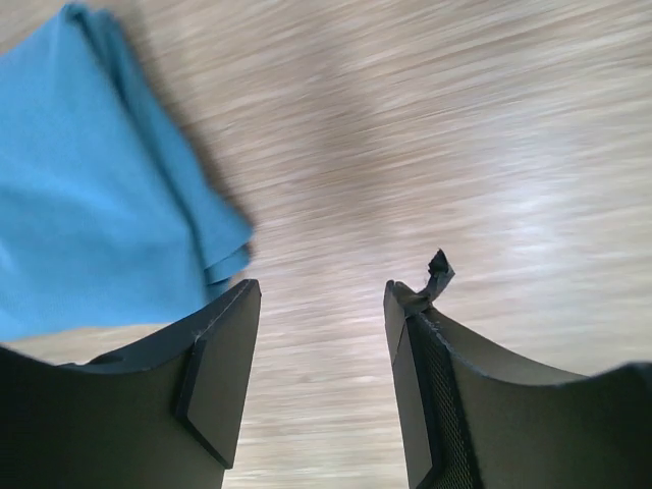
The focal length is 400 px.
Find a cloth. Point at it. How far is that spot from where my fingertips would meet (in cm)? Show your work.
Where the fingertips would meet: pixel (320, 292), depth ~ 14.9 cm
Cloth: pixel (118, 234), depth ~ 21.5 cm
Forward = object depth - fingertip depth = 21.5 - 14.9 = 6.6 cm
Right of the fingertips ~ -11.1 cm
Down from the fingertips ~ -2.3 cm
Total distance = sqrt(forward**2 + right**2 + down**2) = sqrt(6.6**2 + (-11.1)**2 + (-2.3)**2) = 13.1 cm
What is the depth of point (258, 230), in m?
0.235
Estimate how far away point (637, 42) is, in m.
0.173
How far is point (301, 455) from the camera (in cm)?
28.0
